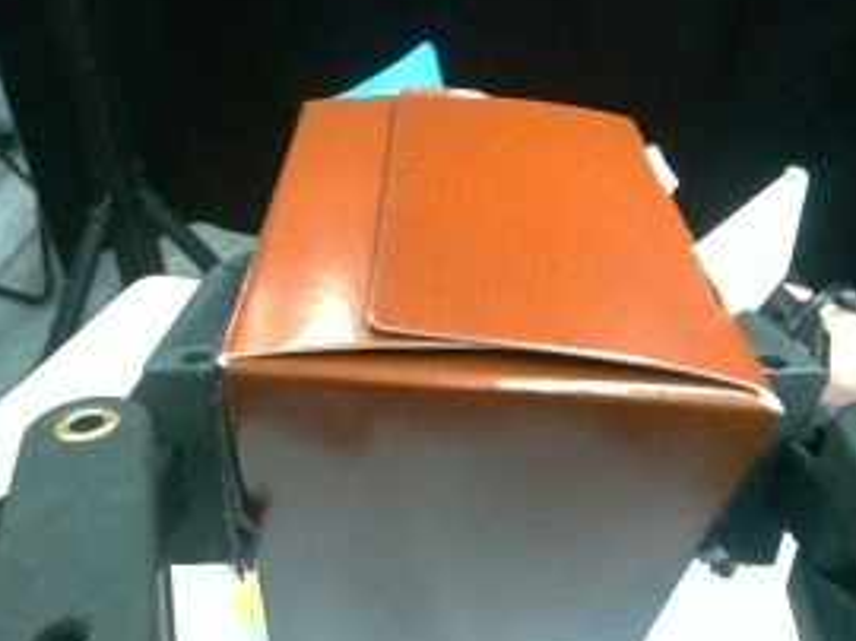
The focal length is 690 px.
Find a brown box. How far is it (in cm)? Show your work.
Pixel: (502, 401)
Endpoints: (226, 379), (759, 370)
Size in the image = √((759 − 226)² + (379 − 370)²) = 533 px
Physical size ≈ 5.2 cm
Depth = focal length × physical size / size in the image = 690 × 5.2 / 533 = 6.7 cm
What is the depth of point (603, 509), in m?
0.075
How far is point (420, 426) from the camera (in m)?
0.069
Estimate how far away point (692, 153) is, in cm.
112.9
